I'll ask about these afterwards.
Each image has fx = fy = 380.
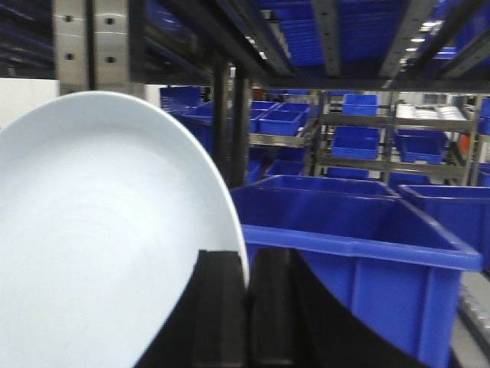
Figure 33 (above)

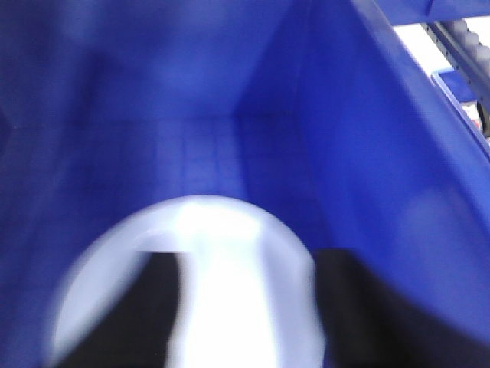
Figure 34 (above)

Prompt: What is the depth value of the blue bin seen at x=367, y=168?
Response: 26.0cm

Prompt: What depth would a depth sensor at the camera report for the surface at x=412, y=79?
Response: 21.3cm

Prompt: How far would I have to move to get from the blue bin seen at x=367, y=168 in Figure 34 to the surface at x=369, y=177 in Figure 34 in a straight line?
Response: 0.7cm

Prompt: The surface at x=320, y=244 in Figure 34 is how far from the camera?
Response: 33.6cm

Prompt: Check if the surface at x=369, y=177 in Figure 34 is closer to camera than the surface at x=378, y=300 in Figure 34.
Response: nope

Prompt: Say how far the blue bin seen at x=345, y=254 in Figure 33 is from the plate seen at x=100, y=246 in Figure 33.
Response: 26.7cm

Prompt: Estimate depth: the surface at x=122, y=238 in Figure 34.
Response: 31.2cm

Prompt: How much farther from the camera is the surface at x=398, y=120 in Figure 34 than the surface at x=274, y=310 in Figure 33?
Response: 13.1cm

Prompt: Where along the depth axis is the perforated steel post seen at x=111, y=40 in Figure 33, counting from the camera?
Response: 45.0cm

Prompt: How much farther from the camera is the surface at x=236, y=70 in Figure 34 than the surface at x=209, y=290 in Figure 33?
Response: 30.0cm

